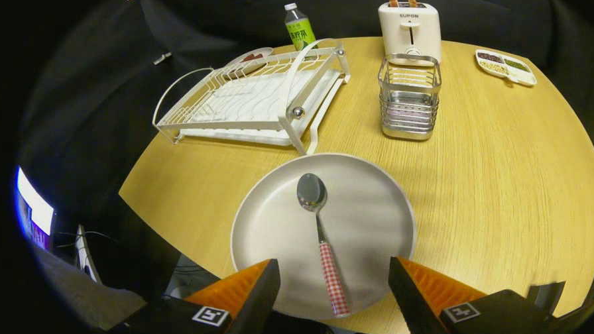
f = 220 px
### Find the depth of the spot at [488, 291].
10.5cm

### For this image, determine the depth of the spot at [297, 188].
25.0cm

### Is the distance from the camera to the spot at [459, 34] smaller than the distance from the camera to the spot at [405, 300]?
no

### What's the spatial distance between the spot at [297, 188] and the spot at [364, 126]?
14.4cm

